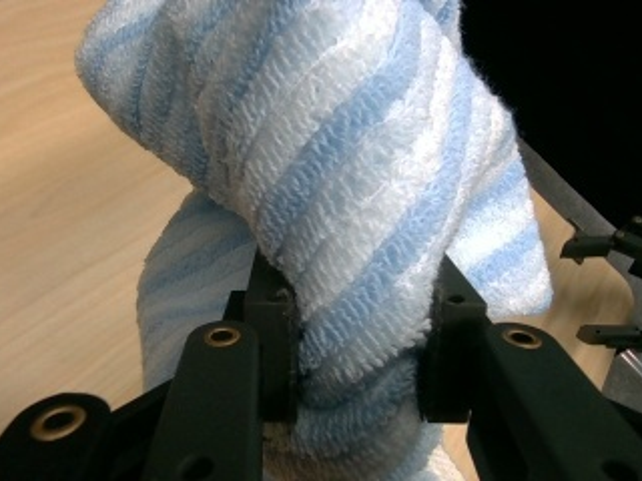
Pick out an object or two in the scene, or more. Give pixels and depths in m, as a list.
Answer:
- towel (354, 201): 0.076 m

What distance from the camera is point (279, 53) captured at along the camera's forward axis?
7.5 cm

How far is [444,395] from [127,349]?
0.803 ft

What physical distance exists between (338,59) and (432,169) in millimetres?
26

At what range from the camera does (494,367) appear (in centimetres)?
6.8

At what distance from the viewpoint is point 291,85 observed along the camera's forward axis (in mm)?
76

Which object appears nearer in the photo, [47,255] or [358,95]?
[358,95]

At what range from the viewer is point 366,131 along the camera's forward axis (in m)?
0.076

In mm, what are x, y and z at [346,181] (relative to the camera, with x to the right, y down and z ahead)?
(4, -10, 76)

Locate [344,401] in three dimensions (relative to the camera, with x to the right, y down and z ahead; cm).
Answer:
(0.4, 3.0, 8.1)

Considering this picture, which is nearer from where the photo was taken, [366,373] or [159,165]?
[366,373]

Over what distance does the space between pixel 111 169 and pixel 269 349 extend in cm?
29.4

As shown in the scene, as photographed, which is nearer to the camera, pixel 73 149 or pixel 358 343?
pixel 358 343

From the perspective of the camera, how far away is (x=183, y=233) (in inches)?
5.10

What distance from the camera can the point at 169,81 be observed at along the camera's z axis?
0.090 meters

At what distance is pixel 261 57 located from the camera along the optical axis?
7.6 cm

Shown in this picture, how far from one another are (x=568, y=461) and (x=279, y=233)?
5.4cm

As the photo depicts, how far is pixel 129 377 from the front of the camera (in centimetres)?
26.6
